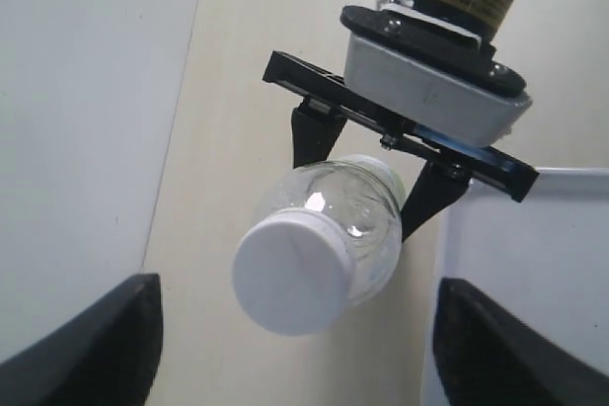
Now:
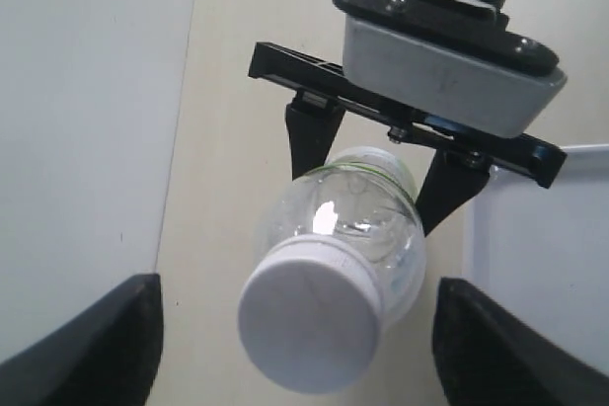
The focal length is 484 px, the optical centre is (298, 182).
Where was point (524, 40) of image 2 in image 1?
[497, 66]
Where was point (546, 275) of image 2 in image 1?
[512, 280]
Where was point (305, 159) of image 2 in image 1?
[306, 157]
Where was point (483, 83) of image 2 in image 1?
[462, 99]
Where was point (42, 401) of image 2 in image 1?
on the gripper
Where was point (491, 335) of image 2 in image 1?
on the gripper
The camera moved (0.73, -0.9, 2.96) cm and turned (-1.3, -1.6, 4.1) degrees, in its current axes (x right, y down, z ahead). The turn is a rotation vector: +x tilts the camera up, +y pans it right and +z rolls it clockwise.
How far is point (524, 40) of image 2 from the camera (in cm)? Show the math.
Match in image 1: (497, 66)
Lens distortion: small
Corrected for the turn = (497, 66) rotated by (1.3, 1.6, -4.1) degrees = (505, 38)
Disparity in x = 505 - 524 = -19 px
Pixels from centre = 505 - 298 = 207 px
Depth = (focal length * move right - pixels from centre * move ahead) / disparity = (484 * 0.73 - 207 * 2.96) / (-19) = (353.32 - 612.72) / (-19) = -259.4 / (-19) = 13.7 cm
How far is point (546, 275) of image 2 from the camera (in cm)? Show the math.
Match in image 1: (512, 280)
Lens distortion: small
Corrected for the turn = (512, 280) rotated by (1.3, 1.6, -4.1) degrees = (534, 254)
Disparity in y = 254 - 275 = -21 px
Pixels from centre = 254 - 182 = 72 px
Depth = (focal length * move down - pixels from centre * move ahead) / disparity = (484 * (-0.9) - 72 * 2.96) / (-21) = (-435.6 - 213.12) / (-21) = -648.72 / (-21) = 30.9 cm
